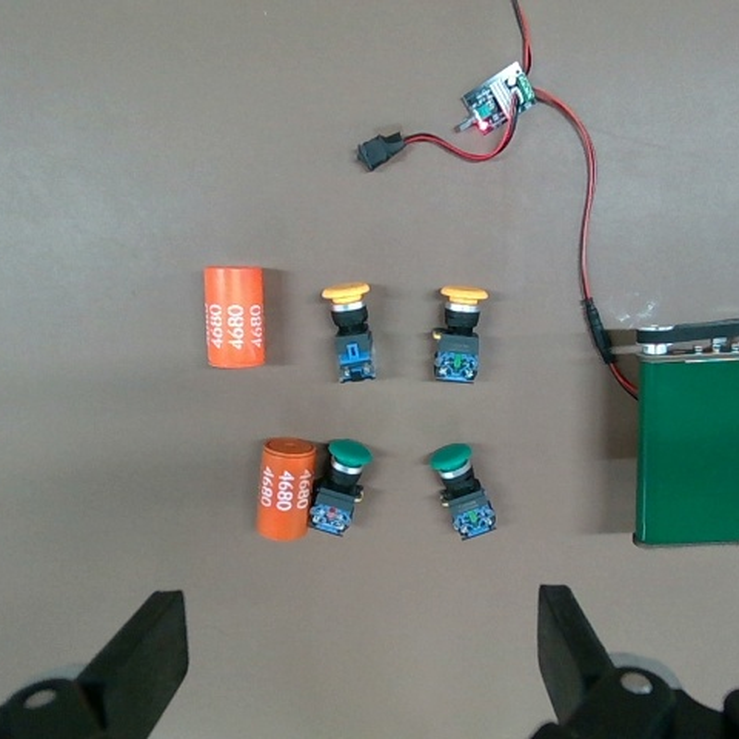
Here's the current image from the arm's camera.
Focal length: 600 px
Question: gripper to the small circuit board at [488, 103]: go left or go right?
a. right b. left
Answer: a. right

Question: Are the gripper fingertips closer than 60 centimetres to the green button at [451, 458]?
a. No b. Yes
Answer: b. Yes

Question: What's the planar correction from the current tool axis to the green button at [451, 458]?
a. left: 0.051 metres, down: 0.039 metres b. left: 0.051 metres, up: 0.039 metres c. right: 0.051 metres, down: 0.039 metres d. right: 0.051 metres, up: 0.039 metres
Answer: c. right: 0.051 metres, down: 0.039 metres

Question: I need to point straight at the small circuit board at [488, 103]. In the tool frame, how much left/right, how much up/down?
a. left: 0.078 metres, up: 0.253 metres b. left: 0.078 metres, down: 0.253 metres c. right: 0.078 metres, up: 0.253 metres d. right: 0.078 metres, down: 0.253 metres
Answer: c. right: 0.078 metres, up: 0.253 metres

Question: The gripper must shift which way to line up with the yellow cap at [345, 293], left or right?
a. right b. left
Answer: b. left

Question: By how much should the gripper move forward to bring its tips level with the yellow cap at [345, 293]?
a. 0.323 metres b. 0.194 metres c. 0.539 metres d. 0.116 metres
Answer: a. 0.323 metres

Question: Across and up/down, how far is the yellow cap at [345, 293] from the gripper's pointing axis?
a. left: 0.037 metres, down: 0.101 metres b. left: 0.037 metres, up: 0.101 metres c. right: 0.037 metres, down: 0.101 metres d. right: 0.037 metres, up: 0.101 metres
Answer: b. left: 0.037 metres, up: 0.101 metres

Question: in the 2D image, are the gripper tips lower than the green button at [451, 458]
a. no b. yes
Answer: b. yes

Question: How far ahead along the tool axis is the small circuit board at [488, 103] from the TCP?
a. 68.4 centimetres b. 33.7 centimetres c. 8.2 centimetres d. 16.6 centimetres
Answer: b. 33.7 centimetres

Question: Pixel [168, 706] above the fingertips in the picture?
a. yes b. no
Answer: b. no

